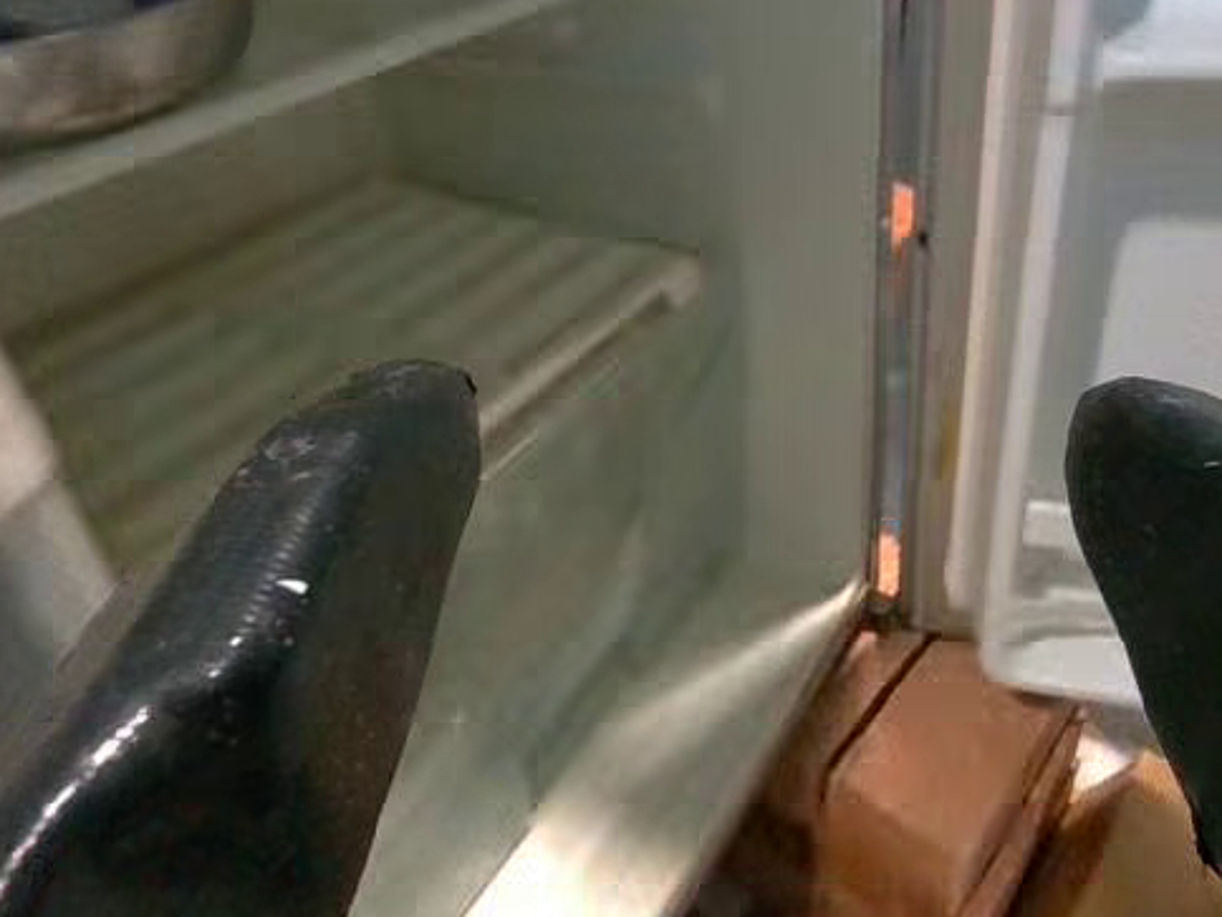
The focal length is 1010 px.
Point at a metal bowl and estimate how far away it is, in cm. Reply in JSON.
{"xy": [18, 94], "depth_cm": 25.5}
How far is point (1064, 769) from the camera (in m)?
0.690
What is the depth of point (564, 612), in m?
0.537
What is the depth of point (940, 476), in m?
0.613
